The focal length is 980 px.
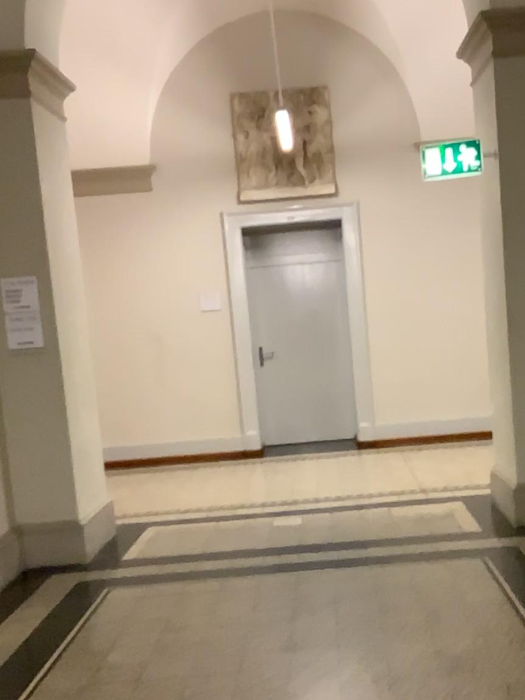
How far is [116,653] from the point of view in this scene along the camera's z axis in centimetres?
415

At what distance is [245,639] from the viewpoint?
4182 mm

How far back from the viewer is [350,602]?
4.58m

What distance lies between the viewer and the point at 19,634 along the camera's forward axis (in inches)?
178
